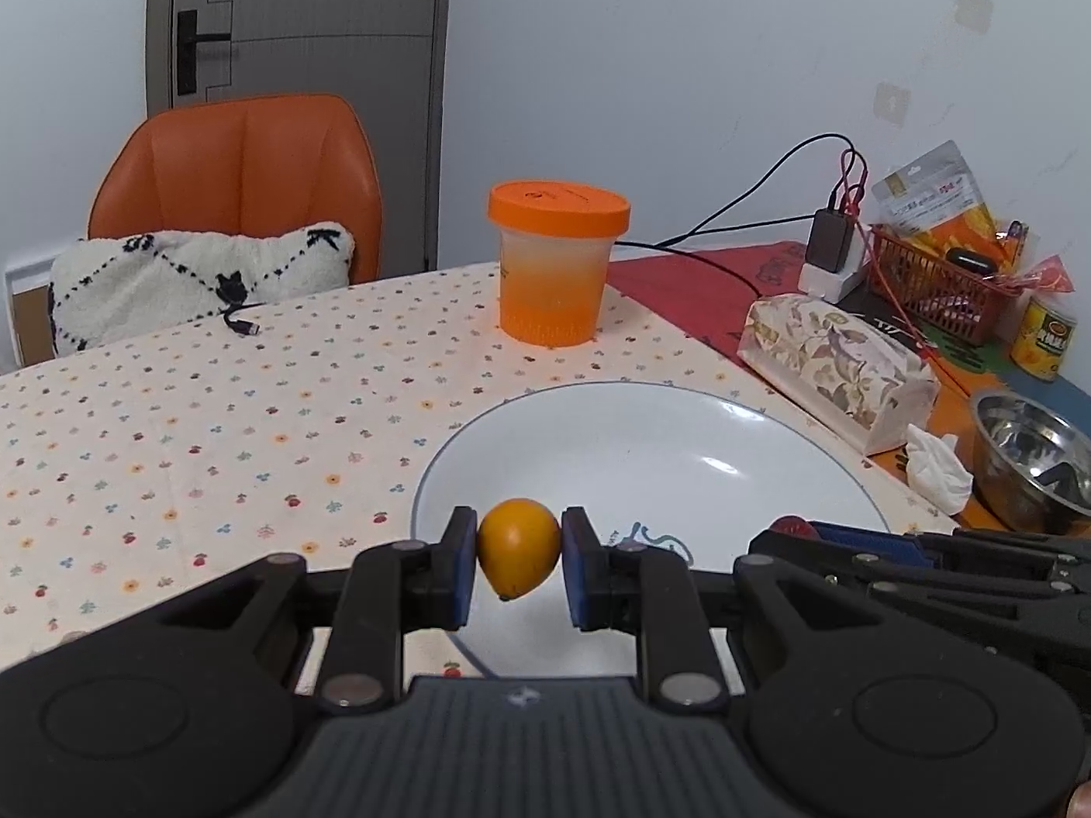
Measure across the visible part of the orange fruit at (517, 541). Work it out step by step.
Physical size ~ 2.2 cm
Edge pixels: (498, 503), (539, 585)
Apparent size = sqrt((539 - 498)**2 + (585 - 503)**2) = 92 px
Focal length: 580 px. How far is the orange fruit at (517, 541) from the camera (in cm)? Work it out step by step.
Distance from the camera = focal length * physical size / apparent size = 580 * 2.2 / 92 = 13.9 cm
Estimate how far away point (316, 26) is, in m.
1.309
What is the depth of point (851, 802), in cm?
3.7
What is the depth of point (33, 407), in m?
0.300
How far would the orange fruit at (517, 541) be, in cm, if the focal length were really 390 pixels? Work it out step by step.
Distance from the camera = focal length * physical size / apparent size = 390 * 2.2 / 92 = 9.3 cm
